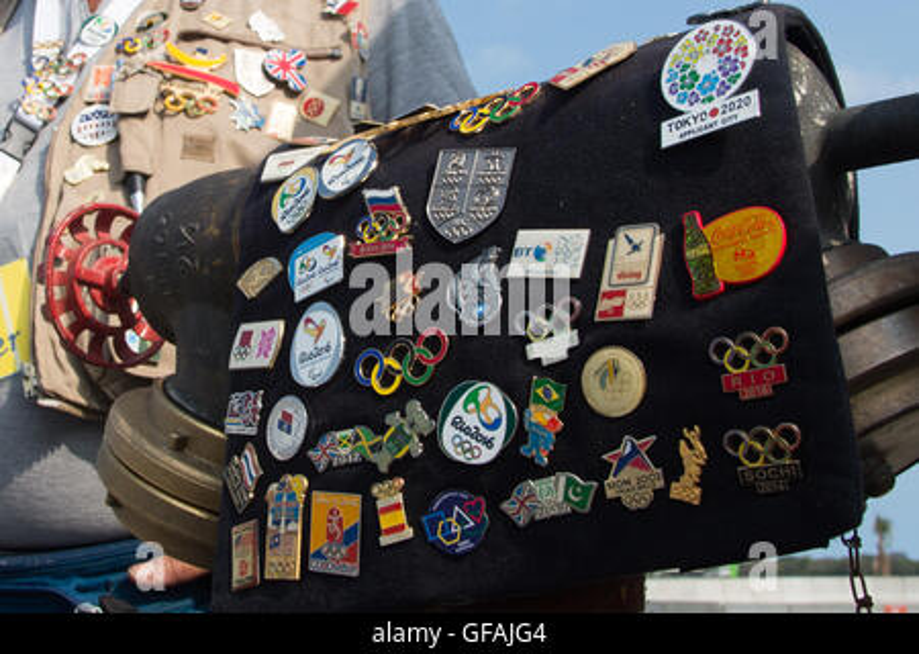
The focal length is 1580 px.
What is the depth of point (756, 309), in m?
0.423
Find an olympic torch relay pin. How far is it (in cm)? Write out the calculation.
Location: (284, 528)
Opposite edges: (280, 579), (288, 475)
Size in pixels = √((288 − 280)² + (579 − 475)²) = 104 px
Physical size ≈ 3.3 cm
Distance = focal length × physical size ÷ size in pixels = 1580 × 3.3 ÷ 104 = 50.1 cm
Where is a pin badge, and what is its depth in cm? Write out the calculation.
Location: (709, 80)
Opposite edges: (679, 144), (734, 21)
Size in pixels = √((734 − 679)² + (144 − 21)²) = 135 px
Physical size ≈ 3.8 cm
Distance = focal length × physical size ÷ size in pixels = 1580 × 3.8 ÷ 135 = 44.5 cm
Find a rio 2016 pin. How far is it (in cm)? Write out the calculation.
Location: (476, 424)
Opposite edges: (456, 460), (495, 387)
Size in pixels = √((495 − 456)² + (460 − 387)²) = 83 px
Physical size ≈ 2.5 cm
Distance = focal length × physical size ÷ size in pixels = 1580 × 2.5 ÷ 83 = 47.6 cm
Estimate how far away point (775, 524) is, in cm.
41.3
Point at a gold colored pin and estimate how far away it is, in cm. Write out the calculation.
Location: (691, 469)
Opposite edges: (687, 501), (695, 428)
Size in pixels = √((695 − 687)² + (501 − 428)²) = 73 px
Physical size ≈ 2.0 cm
Distance = focal length × physical size ÷ size in pixels = 1580 × 2.0 ÷ 73 = 43.3 cm
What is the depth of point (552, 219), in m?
0.466
